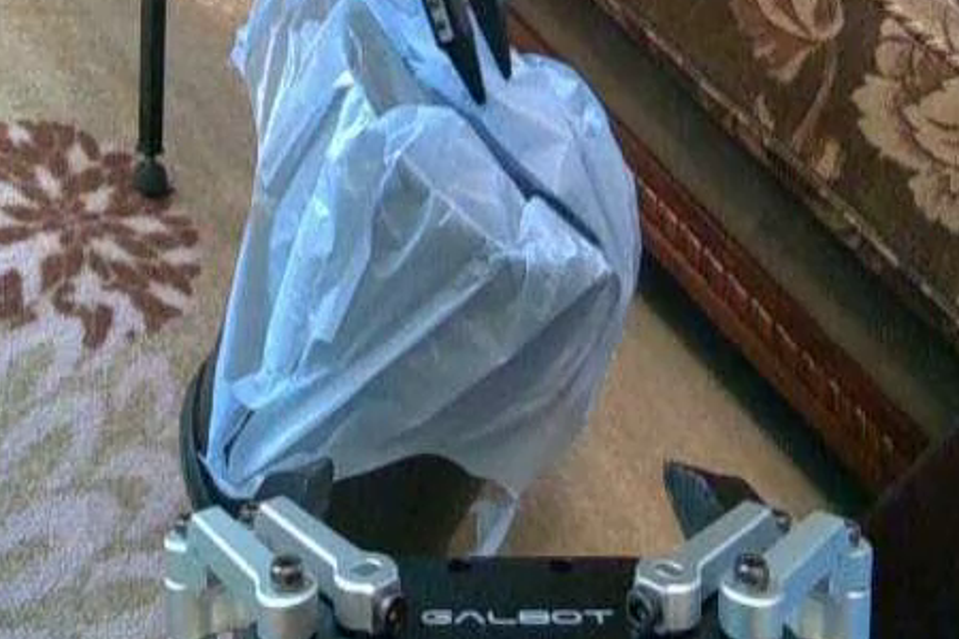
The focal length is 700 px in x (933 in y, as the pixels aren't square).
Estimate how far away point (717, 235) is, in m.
0.94
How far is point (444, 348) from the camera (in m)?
0.36
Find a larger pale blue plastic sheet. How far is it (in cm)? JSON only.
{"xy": [435, 273], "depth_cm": 34.8}
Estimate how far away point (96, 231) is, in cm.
59.2
